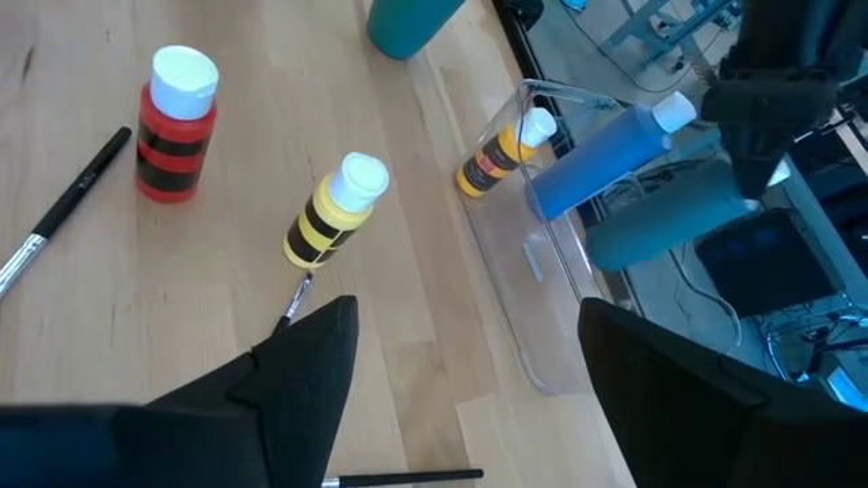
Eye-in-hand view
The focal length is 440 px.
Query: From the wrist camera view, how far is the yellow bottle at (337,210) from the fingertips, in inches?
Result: Roughly 6.0 inches.
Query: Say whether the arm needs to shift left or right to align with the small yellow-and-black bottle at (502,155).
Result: Right.
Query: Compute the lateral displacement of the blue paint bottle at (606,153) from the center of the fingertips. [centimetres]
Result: Right: 14.6 centimetres.
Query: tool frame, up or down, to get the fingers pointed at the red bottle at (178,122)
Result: Up.
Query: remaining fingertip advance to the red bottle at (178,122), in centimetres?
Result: Roughly 12.2 centimetres.
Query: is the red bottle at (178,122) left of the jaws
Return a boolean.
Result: True
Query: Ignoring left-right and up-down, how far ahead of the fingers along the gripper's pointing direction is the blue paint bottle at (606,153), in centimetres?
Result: Roughly 30.2 centimetres.
